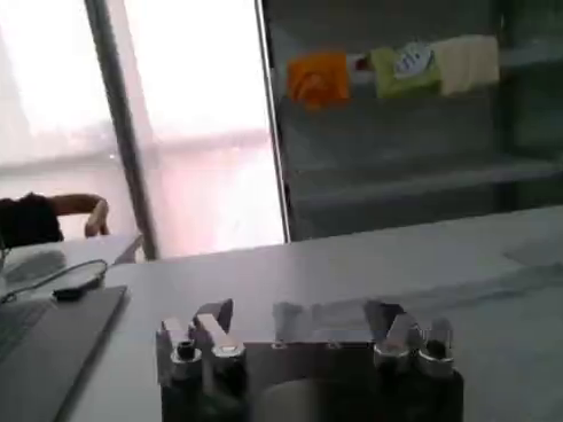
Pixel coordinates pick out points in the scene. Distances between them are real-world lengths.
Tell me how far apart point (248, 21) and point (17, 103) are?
3.733ft

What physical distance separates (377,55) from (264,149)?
738 mm

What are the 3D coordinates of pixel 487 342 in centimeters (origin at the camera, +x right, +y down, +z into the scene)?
(20.3, 12.9, 37.1)

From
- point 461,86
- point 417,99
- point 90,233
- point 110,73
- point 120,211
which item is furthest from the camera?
point 120,211

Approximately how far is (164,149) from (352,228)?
0.94 m

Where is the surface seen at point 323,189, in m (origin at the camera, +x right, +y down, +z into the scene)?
(0.144, -0.072, 1.294)

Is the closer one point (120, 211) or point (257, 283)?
point (257, 283)

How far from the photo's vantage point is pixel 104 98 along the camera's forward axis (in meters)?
1.74

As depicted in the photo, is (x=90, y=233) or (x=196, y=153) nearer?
(x=90, y=233)

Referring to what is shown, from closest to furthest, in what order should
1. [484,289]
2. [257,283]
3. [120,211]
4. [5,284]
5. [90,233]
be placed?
[484,289] < [257,283] < [5,284] < [90,233] < [120,211]

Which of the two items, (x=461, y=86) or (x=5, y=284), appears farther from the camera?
(x=461, y=86)

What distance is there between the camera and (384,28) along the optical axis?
1494 millimetres

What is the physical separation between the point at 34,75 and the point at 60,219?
671 millimetres

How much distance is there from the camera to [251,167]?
1788 millimetres

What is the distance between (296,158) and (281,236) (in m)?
0.46

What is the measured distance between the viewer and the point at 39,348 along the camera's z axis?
17.05 inches

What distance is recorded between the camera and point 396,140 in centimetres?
157.7

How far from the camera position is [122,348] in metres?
0.44

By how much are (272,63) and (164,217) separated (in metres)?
0.90

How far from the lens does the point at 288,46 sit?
1.50 m

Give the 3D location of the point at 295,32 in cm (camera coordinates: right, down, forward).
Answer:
(5.3, -69.8, 148.5)

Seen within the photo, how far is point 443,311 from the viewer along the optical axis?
431 millimetres

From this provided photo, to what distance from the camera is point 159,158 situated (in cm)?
179.3
